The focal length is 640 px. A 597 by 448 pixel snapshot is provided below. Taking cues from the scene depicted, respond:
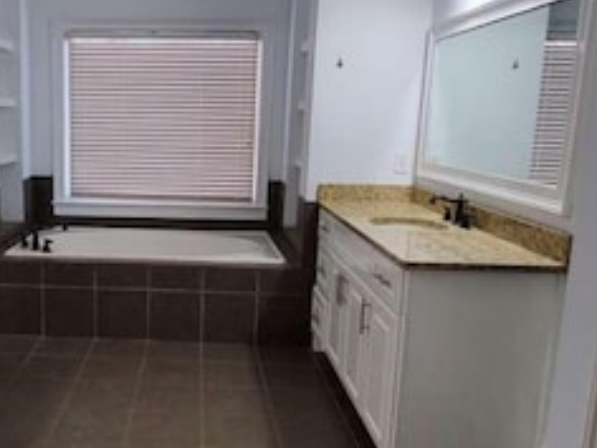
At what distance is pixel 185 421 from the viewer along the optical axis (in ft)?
8.91

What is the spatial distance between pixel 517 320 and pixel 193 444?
1.26m

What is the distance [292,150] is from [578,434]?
316 cm

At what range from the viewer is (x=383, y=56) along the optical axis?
11.9 feet

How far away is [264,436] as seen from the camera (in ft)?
8.84

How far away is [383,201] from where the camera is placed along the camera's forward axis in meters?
3.75

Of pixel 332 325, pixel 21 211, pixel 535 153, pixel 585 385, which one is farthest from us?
pixel 21 211

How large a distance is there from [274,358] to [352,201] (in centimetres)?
97

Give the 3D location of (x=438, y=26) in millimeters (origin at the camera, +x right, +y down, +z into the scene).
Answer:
(646, -996, 3504)

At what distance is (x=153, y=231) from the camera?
15.4ft

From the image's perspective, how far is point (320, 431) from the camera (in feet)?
9.20

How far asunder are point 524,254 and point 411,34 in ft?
5.18

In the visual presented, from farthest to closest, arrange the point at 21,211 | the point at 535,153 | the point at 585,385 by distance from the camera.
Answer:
the point at 21,211 > the point at 535,153 > the point at 585,385

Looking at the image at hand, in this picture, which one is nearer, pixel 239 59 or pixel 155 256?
pixel 155 256

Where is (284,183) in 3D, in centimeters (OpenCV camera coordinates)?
(-15, -29, 464)

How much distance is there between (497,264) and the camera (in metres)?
2.31

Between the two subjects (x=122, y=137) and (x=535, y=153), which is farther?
(x=122, y=137)

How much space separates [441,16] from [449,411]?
79.6 inches

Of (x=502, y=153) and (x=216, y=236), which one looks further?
(x=216, y=236)

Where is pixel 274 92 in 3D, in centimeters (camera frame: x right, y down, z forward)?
(-22, -96, 475)

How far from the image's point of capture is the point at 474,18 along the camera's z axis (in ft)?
10.2

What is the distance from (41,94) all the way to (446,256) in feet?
11.0

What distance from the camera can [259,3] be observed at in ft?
15.2
